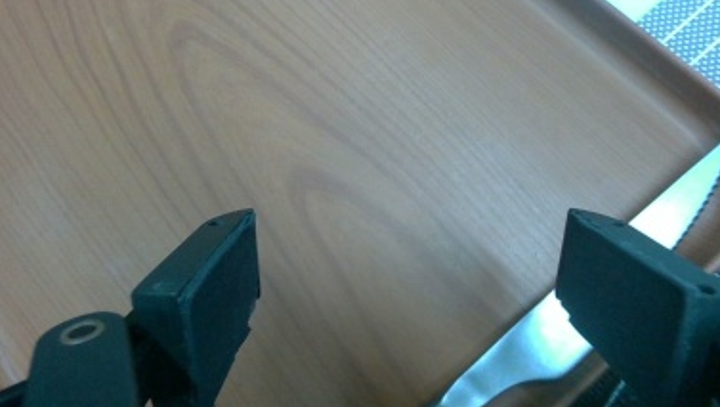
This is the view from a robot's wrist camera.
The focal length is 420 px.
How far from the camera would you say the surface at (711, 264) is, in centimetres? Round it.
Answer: Approximately 12cm
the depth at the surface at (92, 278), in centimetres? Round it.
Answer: Approximately 17cm
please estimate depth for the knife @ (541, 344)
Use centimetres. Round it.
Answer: Approximately 13cm
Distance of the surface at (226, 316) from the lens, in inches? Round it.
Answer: Approximately 3in
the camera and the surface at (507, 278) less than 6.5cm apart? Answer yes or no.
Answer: No
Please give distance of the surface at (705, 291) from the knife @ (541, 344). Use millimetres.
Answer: Approximately 76mm
